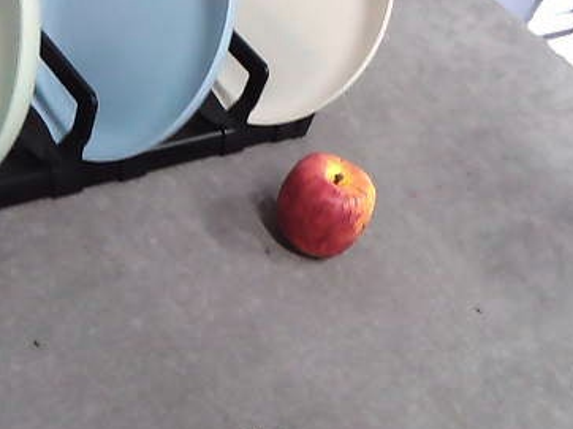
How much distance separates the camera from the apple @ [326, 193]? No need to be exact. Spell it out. Fifty-one centimetres
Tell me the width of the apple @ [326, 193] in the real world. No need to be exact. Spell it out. Seven centimetres
